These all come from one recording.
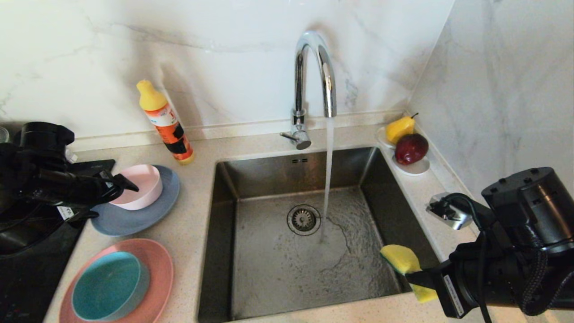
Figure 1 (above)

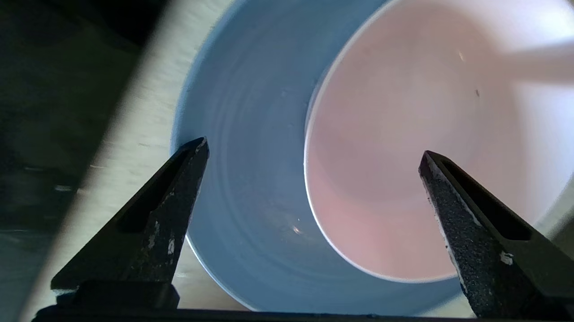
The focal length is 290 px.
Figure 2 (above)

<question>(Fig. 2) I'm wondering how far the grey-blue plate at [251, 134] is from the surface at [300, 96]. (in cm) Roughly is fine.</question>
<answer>3 cm.</answer>
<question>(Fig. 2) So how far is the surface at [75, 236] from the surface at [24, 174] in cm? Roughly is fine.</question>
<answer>4 cm.</answer>
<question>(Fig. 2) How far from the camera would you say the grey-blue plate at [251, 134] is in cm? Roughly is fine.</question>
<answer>14 cm.</answer>
